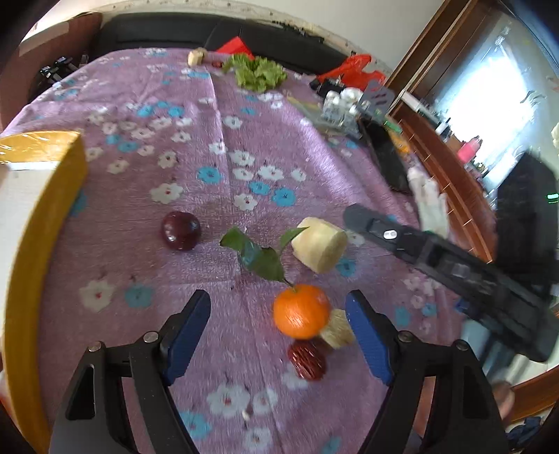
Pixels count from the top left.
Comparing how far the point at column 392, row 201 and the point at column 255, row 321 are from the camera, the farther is the point at column 392, row 201.
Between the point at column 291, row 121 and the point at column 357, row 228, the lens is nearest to the point at column 357, row 228.
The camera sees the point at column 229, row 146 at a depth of 21.4 cm.
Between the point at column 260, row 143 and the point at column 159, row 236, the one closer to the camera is the point at column 159, row 236.
